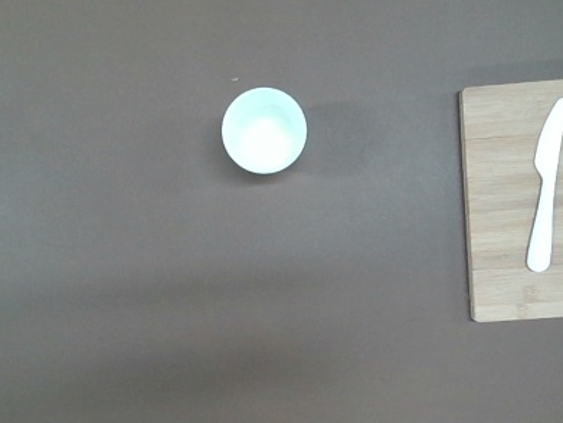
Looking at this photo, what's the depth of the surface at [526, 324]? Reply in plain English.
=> In camera coordinates, the surface at [526, 324] has a depth of 560 mm.
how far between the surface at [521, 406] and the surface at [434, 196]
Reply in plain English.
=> A straight line from the surface at [521, 406] to the surface at [434, 196] would be 241 mm long.
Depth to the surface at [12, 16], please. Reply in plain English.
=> The distance from the camera to the surface at [12, 16] is 610 mm.
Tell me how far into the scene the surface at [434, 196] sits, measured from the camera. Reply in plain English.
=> From the viewpoint of this photo, the surface at [434, 196] is 569 mm away.
